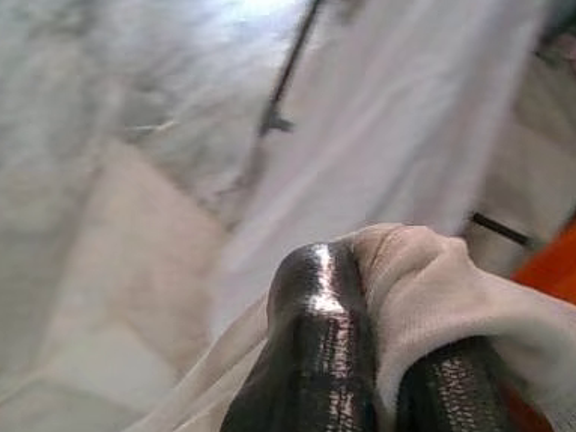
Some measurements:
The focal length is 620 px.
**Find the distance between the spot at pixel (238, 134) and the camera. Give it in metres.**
1.007 m

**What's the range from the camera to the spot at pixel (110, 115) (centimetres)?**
94.9 cm

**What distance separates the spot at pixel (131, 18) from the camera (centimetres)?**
108.9 cm

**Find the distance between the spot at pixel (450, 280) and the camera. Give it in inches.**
2.9 in

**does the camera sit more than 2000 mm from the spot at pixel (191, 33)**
no

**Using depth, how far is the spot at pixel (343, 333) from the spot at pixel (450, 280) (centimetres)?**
1.6 cm

